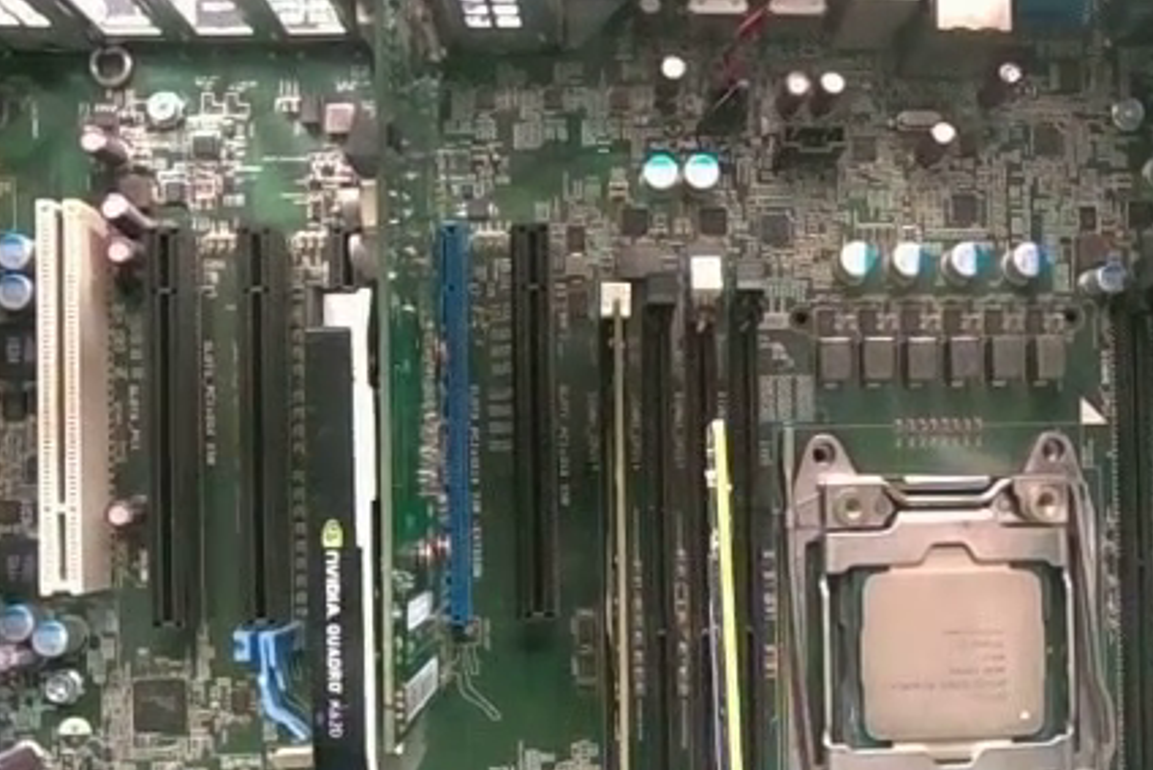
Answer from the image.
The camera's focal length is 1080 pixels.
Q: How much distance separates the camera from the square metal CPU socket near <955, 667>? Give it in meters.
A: The square metal CPU socket near <955, 667> sits 0.250m from the camera.
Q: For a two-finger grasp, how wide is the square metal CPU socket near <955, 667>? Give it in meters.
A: From the image, the width of the square metal CPU socket near <955, 667> is estimated at 0.043m.
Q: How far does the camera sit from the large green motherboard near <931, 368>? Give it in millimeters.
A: The range from the camera to the large green motherboard near <931, 368> is 251mm.
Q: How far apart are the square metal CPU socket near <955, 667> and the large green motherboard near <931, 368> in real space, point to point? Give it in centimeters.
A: The 3D distance between the square metal CPU socket near <955, 667> and the large green motherboard near <931, 368> comes to 7.0cm.
